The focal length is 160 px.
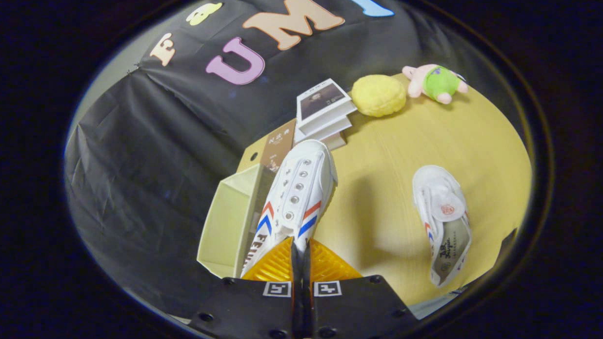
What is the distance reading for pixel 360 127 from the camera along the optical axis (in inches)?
17.04

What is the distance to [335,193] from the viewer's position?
369mm

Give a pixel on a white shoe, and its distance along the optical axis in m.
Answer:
(298, 190), 0.149 m

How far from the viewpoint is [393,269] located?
18.7 centimetres

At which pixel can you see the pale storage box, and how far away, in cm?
(229,219), 39.1 cm

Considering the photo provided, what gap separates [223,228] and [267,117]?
2.473ft

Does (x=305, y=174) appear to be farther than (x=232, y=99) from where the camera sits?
No

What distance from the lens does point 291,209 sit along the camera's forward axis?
0.139 metres

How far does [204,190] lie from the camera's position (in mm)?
828

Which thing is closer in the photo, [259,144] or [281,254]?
[281,254]

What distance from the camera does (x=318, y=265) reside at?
0.298 feet

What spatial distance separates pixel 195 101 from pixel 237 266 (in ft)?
3.476

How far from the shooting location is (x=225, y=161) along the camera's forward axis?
97.4cm

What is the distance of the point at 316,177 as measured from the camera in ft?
0.508

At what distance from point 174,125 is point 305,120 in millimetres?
869

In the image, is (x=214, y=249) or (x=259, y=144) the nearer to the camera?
(x=214, y=249)

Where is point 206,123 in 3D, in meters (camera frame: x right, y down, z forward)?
(-0.634, -0.365, 0.900)

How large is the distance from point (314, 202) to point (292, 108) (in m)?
0.823

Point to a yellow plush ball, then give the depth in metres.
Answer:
[379,95], 0.336 metres

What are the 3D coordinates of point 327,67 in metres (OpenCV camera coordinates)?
(0.120, -0.559, 0.607)

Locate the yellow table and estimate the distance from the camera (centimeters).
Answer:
[387,190], 29.1 centimeters
